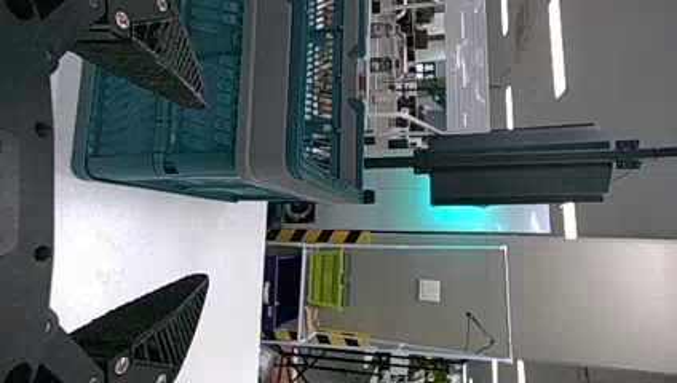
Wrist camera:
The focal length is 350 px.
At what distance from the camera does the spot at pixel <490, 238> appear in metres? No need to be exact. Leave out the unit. 2.1
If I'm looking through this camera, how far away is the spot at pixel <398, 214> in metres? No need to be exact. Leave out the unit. 2.3
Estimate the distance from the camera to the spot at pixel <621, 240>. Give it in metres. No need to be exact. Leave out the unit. 1.9
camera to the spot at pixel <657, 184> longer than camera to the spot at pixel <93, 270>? Yes.
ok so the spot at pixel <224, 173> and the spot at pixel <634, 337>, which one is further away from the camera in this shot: spot at pixel <634, 337>
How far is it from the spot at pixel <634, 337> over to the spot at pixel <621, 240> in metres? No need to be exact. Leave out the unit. 0.5
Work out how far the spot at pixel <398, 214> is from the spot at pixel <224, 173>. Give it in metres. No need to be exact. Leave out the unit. 2.0
